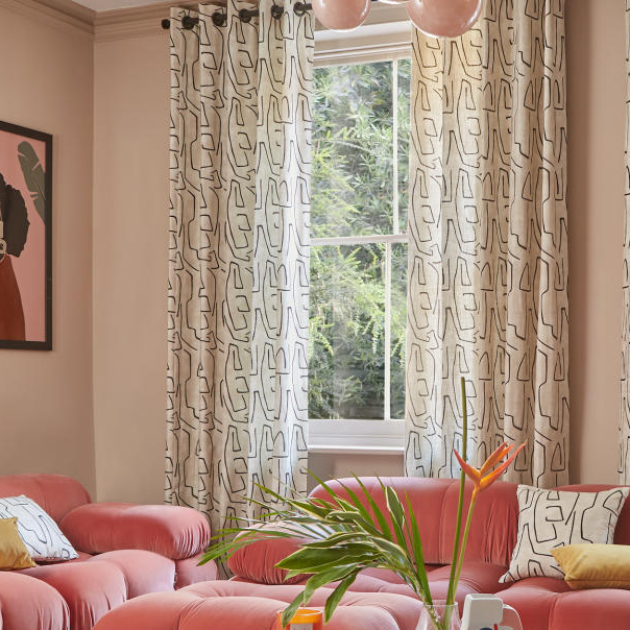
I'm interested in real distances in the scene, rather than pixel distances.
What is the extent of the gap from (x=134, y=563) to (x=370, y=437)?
1402 mm

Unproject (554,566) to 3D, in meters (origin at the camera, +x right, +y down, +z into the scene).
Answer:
(0.91, 0.95, 4.01)

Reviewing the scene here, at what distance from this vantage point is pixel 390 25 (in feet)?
17.3

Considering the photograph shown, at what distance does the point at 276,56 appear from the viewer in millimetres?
5356

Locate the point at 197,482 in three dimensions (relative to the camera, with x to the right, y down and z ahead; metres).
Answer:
(-0.58, 0.83, 5.36)

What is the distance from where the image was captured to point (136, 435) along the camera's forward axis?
5.78 m

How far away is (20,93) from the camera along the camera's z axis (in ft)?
17.9

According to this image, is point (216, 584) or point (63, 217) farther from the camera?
point (63, 217)

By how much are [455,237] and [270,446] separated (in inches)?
53.9

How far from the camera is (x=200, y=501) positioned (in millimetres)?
5344

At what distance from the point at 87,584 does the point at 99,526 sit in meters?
0.69

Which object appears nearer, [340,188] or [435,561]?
[435,561]

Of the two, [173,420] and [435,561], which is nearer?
[435,561]

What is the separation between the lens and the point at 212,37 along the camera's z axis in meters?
5.50

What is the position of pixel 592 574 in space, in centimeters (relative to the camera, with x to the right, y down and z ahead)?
(99, 92, 375)

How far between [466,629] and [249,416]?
10.0 feet

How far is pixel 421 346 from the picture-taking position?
16.3 feet

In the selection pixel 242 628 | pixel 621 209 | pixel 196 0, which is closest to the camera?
pixel 242 628

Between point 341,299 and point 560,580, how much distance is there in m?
2.00

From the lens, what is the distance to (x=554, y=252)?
4.66m

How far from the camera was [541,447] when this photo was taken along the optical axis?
181 inches

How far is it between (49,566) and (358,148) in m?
2.53

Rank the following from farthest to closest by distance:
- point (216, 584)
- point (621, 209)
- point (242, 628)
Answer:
1. point (621, 209)
2. point (216, 584)
3. point (242, 628)
